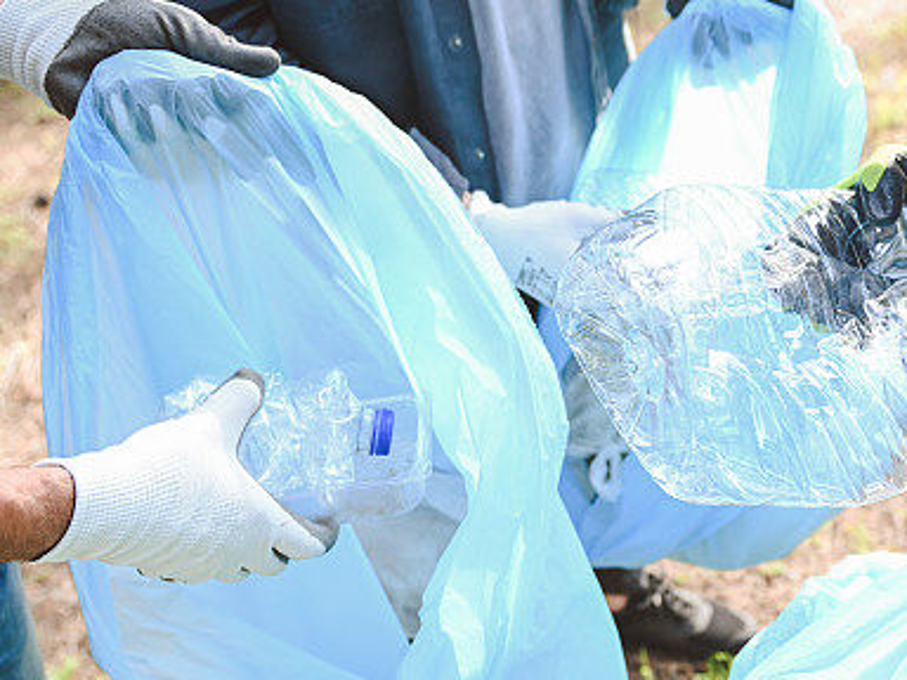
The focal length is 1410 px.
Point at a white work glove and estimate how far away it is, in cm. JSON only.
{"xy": [185, 499], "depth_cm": 90.9}
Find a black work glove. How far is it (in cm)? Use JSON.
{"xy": [95, 31], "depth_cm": 97.3}
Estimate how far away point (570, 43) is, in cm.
136.9
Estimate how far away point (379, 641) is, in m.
1.098
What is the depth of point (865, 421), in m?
1.104
